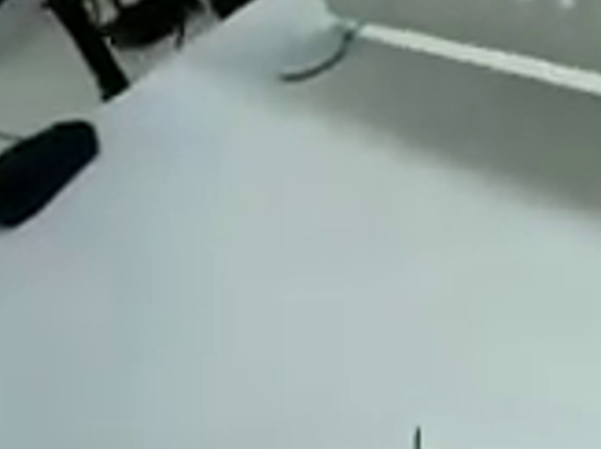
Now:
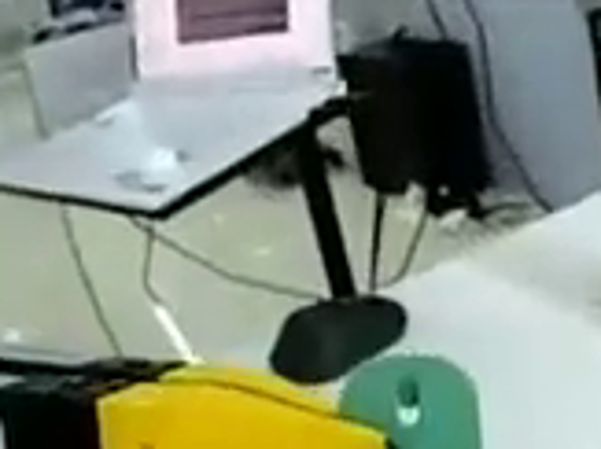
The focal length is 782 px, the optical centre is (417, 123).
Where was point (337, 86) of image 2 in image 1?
out of view
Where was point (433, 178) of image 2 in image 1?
out of view
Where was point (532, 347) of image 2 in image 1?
[202, 135]
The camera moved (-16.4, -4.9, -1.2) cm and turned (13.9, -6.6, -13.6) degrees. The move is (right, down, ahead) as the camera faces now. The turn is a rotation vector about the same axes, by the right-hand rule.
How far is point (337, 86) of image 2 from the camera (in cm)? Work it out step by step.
Match in image 1: out of view, so can't triangulate
Depth by eye ≈ 75.8 cm
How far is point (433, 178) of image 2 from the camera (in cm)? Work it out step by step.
Match in image 1: out of view, so can't triangulate
Depth by eye ≈ 270.5 cm
